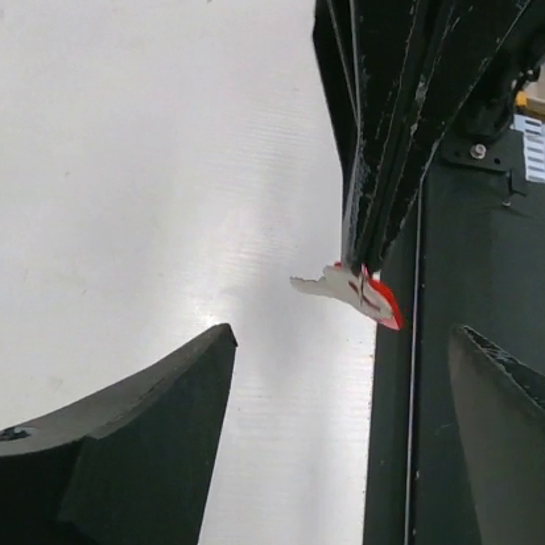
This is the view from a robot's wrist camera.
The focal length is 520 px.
<question>Lateral offset, tool tip to the thin red-tagged key at (363, 294)?</question>
<answer>Right by 7 millimeters</answer>
<question>How far does the thin red-tagged key at (363, 294) lie from the point of view of this shot?</question>
<answer>159 millimeters</answer>
